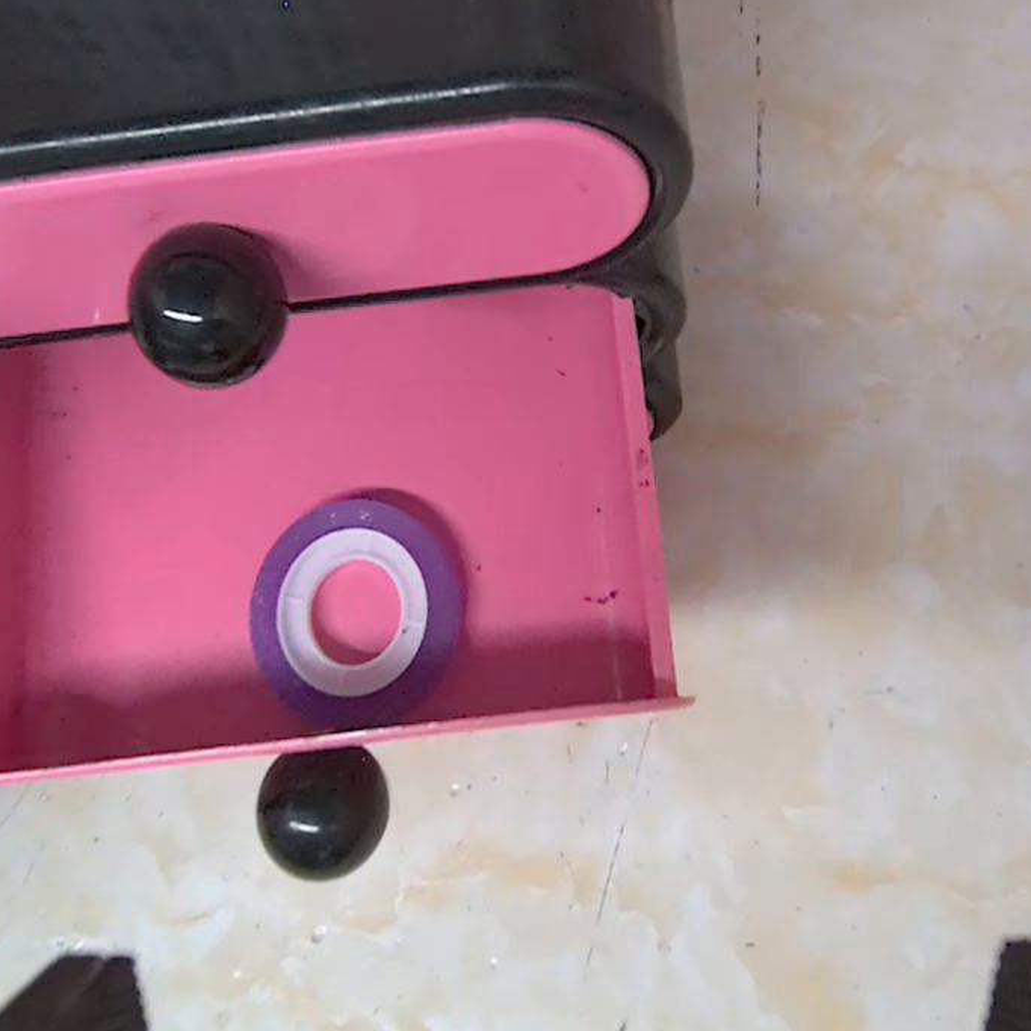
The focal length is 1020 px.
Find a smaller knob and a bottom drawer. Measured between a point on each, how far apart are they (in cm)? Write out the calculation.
Smaller knob: at (204, 284), depth: about 19.3 cm
Bottom drawer: at (457, 410), depth: about 27.6 cm
Difference across the image: about 4.5 cm
Depth difference = 27.6 - 19.3 = 8.3 cm
Straight-line distance = sqrt(difference across the image^2 + depth difference^2) = sqrt(4.5^2 + 8.3^2) = 9.4 cm
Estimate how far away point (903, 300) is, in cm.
36.6
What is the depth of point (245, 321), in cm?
19.7
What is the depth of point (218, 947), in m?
0.31
